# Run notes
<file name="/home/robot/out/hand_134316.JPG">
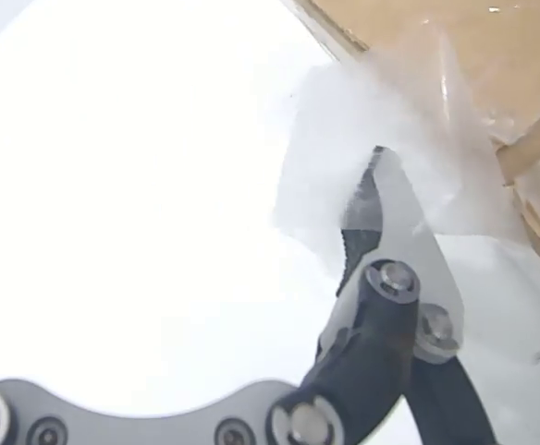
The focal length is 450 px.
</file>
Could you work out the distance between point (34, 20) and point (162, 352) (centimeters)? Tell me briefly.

Around 36.6 cm.

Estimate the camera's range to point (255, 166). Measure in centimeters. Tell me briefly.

32.8 cm.

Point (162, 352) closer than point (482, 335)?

Nope

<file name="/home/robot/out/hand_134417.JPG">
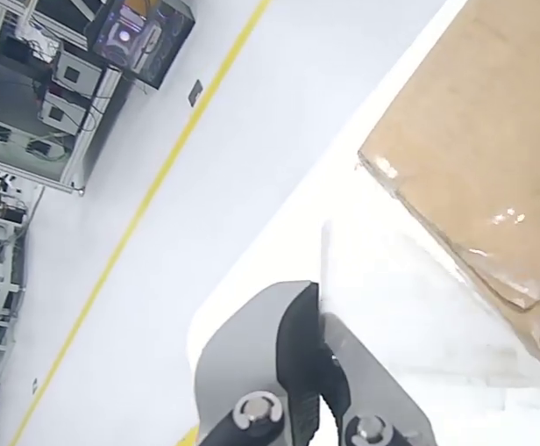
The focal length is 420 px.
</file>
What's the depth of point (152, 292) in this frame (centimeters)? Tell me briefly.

Estimated at 216.6 cm.

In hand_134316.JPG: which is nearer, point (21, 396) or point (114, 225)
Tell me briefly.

Point (21, 396) is in front.

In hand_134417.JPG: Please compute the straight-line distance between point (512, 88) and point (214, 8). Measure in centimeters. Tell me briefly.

They're about 262.3 cm apart.

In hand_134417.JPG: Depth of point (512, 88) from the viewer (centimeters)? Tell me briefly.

I'd estimate 16.1 cm.

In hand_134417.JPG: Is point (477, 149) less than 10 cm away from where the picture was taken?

Nope

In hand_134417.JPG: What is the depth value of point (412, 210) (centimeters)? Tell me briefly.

18.3 cm or so.

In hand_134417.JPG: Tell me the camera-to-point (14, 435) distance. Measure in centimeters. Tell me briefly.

343.9 cm or so.

